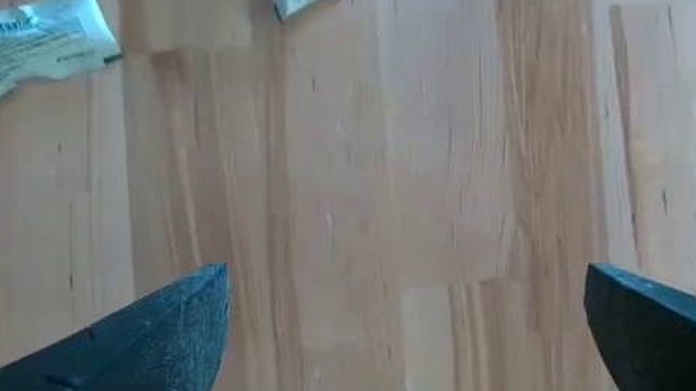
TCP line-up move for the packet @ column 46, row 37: left: 113 mm, then up: 49 mm
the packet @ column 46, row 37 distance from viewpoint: 157 mm
